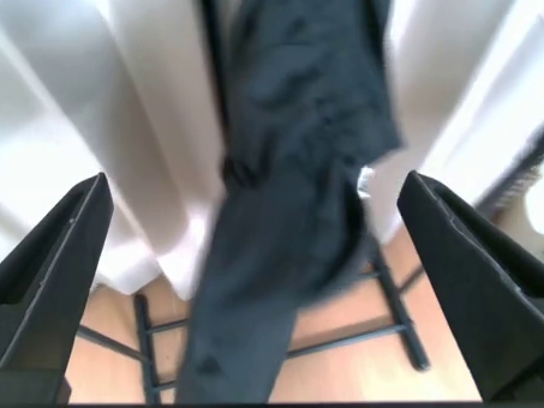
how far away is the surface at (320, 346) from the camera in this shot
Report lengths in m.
Roughly 1.152 m.
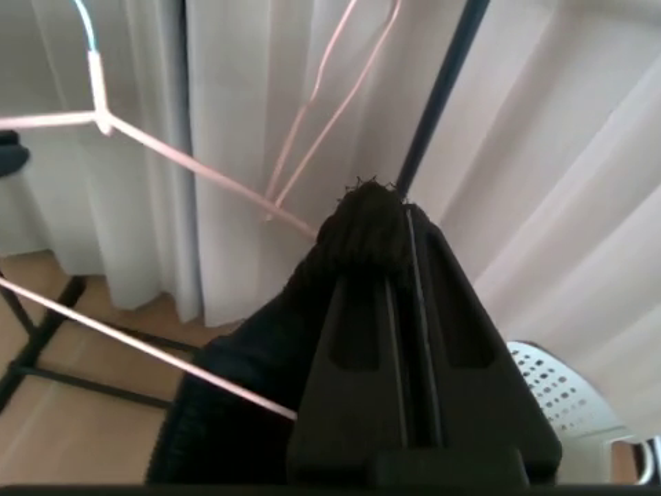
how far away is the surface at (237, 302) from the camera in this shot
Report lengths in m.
Roughly 1.264 m.
